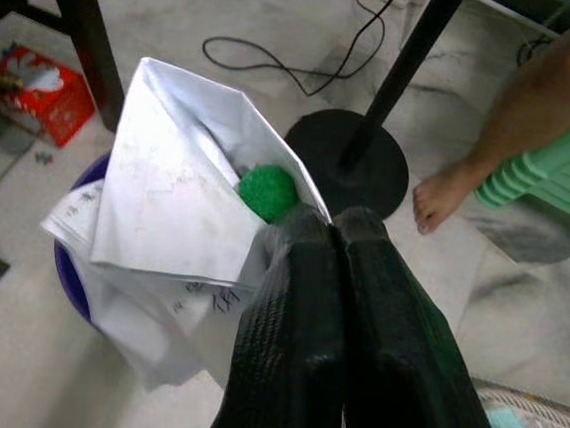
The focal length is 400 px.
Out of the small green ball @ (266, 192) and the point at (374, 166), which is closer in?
small green ball @ (266, 192)
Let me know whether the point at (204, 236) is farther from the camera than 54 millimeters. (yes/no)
Yes.
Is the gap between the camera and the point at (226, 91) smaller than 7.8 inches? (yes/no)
Yes.
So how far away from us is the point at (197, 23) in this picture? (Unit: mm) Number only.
982
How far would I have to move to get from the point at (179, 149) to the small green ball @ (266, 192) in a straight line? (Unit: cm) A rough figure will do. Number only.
3
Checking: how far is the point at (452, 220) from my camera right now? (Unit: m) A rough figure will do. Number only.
0.91
